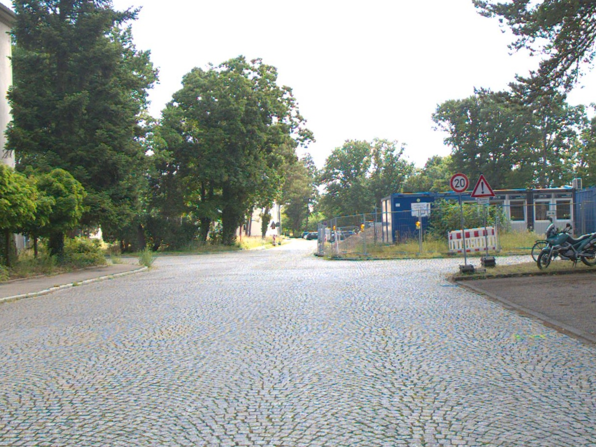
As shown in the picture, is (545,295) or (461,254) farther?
(461,254)

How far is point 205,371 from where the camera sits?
8.84m

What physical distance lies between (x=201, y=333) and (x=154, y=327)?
3.63 feet

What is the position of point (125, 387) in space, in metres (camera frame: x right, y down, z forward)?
(-1.67, 1.52, 7.80)

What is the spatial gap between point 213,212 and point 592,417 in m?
67.2

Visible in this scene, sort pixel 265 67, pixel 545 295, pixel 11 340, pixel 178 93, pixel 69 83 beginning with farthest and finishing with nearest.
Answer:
pixel 265 67
pixel 178 93
pixel 69 83
pixel 545 295
pixel 11 340

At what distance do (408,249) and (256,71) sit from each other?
135 ft

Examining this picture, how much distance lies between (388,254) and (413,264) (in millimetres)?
5668

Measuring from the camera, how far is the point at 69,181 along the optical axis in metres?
33.0

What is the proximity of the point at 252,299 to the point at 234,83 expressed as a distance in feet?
180

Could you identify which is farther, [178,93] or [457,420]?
[178,93]

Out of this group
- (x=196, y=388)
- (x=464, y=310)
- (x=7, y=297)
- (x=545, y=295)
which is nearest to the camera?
(x=196, y=388)

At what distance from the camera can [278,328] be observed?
489 inches

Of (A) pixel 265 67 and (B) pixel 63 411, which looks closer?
(B) pixel 63 411

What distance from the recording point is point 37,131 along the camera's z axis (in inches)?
1502

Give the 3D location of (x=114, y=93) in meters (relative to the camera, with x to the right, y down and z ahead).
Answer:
(-8.21, -5.55, 36.28)

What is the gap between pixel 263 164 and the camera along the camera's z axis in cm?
7405

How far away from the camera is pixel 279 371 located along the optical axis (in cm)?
883

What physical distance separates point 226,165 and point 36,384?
64361 mm

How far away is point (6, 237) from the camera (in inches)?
1340

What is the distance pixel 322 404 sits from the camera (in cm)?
704

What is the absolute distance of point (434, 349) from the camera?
10.1 m

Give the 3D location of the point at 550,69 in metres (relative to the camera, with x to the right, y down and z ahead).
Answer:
(8.58, -4.97, 26.85)
